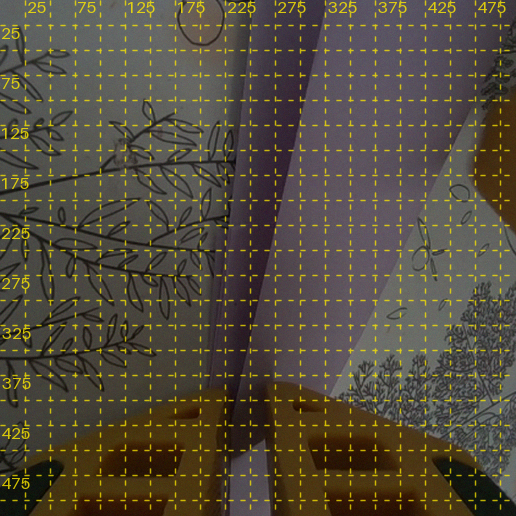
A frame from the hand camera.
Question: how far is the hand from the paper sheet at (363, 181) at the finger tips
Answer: 5.0 cm.

